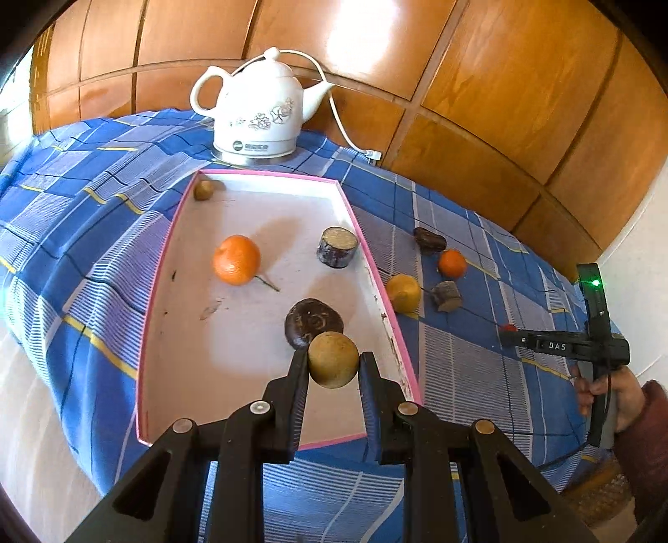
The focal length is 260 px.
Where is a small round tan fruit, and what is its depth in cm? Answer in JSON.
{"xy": [332, 353], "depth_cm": 10.9}
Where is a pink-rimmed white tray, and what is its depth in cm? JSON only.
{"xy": [205, 362], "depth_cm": 16.7}
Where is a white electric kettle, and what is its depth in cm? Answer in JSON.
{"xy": [261, 112], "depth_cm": 29.8}
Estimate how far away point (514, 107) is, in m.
0.333
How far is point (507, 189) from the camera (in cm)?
48.4
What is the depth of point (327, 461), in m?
0.155
